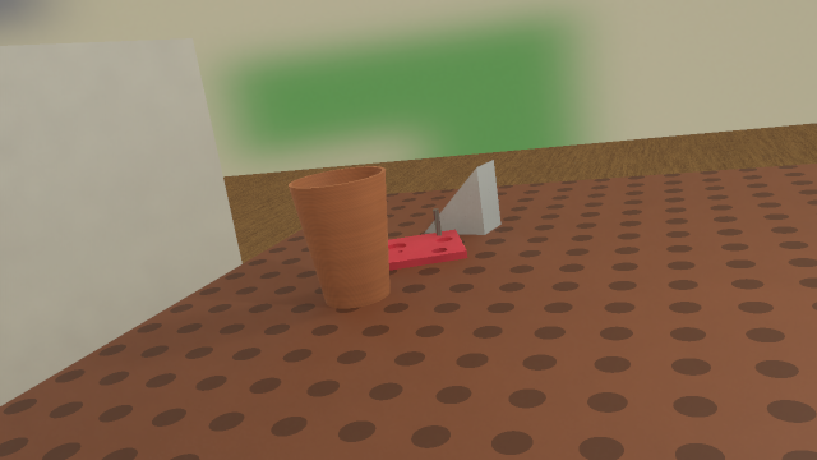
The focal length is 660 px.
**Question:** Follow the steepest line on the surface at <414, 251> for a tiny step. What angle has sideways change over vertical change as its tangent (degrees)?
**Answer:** 90°

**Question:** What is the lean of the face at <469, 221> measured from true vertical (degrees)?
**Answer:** 0°

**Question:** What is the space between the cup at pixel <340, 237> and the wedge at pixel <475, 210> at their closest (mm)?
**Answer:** 158 millimeters

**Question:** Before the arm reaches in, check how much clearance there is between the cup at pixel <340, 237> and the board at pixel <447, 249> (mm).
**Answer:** 34 millimeters

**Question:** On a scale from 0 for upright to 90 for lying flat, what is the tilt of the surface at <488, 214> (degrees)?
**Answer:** 1°

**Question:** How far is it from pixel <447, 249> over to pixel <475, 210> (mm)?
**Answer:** 83 millimeters

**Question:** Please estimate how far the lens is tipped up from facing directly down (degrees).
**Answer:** 75°

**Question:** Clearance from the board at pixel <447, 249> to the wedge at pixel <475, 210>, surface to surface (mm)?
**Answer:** 7 millimeters

